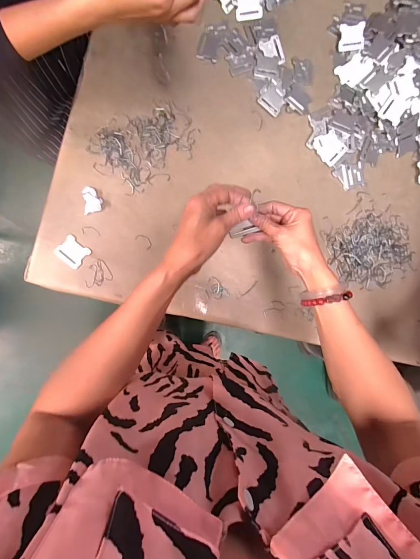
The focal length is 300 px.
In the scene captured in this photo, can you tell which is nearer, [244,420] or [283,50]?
[244,420]

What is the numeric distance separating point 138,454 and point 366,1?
90.0 cm

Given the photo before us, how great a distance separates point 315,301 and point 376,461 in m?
0.190

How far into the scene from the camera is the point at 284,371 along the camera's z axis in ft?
4.251

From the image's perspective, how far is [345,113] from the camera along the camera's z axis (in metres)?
0.598

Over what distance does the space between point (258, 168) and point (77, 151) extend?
13.50 inches

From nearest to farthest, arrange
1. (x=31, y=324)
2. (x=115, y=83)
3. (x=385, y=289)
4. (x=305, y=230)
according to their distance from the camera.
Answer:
1. (x=305, y=230)
2. (x=115, y=83)
3. (x=385, y=289)
4. (x=31, y=324)

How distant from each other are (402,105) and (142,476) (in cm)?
74.6

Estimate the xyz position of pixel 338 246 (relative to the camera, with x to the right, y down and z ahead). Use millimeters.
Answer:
(260, -67, 605)

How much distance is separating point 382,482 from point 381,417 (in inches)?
4.28

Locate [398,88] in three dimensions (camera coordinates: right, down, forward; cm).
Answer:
(37.3, -37.7, 58.1)

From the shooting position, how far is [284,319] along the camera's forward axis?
1.941ft

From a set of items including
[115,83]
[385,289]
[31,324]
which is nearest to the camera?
[115,83]

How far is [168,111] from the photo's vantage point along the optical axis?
566 millimetres

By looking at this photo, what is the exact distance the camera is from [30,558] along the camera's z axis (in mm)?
150

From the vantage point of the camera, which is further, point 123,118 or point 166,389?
point 123,118

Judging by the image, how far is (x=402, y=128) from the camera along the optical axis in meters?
0.604

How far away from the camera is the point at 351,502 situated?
8.81 inches

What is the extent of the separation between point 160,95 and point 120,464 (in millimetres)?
597

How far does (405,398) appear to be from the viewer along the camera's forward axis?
1.146 feet

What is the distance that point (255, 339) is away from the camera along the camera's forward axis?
4.385ft

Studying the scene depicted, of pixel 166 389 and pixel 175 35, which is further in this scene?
pixel 175 35

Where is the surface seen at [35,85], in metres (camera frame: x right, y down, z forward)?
(-0.292, -0.325, 0.493)
